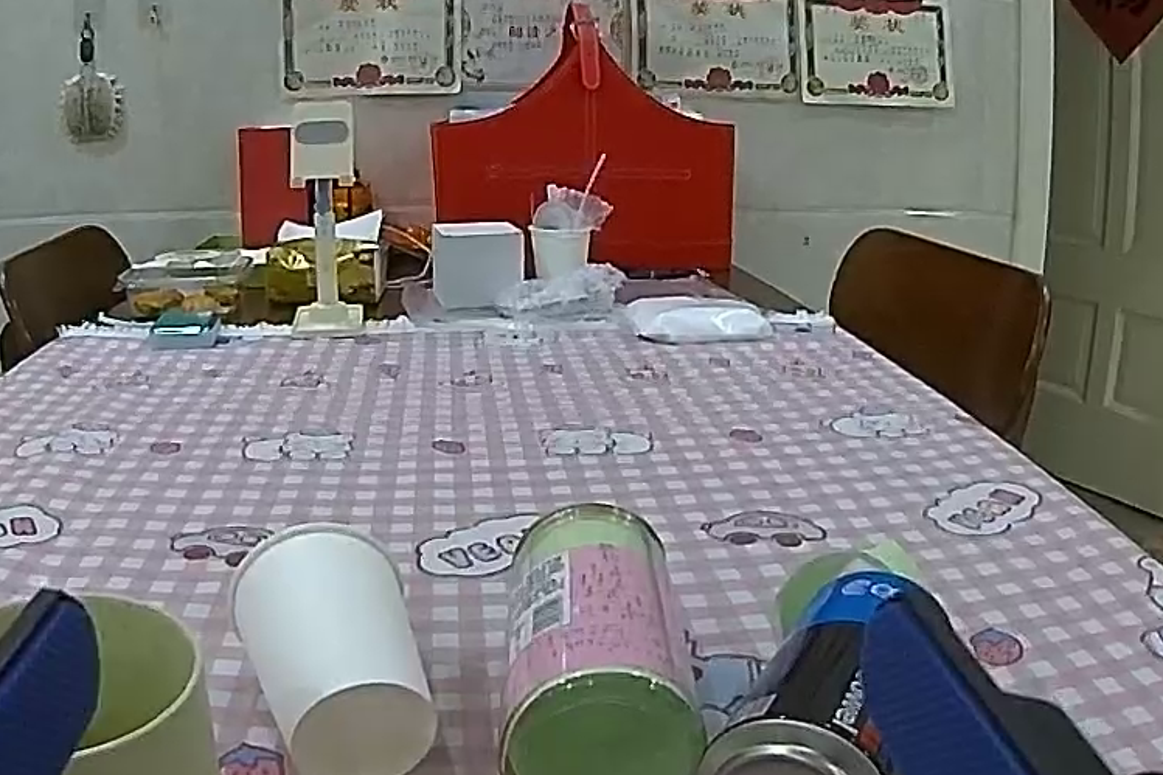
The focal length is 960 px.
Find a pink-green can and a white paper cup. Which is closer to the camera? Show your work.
Pink-green can: at (598, 693), depth ≈ 27.7 cm
White paper cup: at (322, 609), depth ≈ 32.9 cm
Comparison: 27.7 < 32.9
Answer: pink-green can
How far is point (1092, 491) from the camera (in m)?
2.148
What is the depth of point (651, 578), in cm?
34.6
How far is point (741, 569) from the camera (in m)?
0.471
